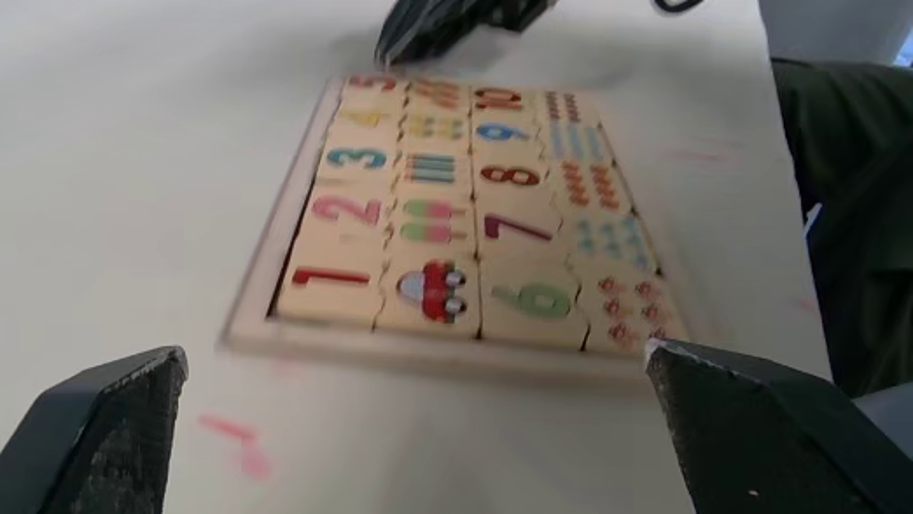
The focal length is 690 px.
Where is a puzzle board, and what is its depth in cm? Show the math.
Position in the image: (455, 229)
Edges: (277, 208), (652, 246)
Size in the image = √((652 − 277)² + (246 − 208)²) = 377 px
True size ≈ 12.3 cm
Depth = focal length × true size ÷ size in the image = 690 × 12.3 ÷ 377 = 22.5 cm
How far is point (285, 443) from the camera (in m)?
0.153
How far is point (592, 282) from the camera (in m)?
0.203
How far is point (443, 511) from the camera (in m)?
0.141
